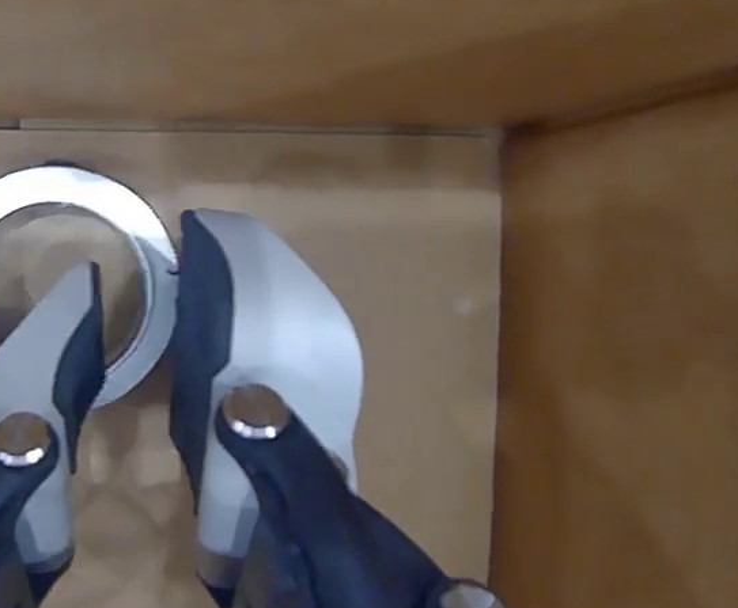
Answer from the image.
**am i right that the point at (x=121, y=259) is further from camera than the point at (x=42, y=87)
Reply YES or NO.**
YES.

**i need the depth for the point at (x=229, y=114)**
Maybe 5.1 inches.

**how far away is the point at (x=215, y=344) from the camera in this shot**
Maybe 3.7 inches.

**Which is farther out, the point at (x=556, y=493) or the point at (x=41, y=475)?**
The point at (x=556, y=493) sits farther back.

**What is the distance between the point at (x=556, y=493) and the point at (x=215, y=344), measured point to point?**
roughly 3.6 inches

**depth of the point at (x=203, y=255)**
Approximately 4.2 inches.

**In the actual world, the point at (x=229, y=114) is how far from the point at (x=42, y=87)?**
I get 1.6 inches.

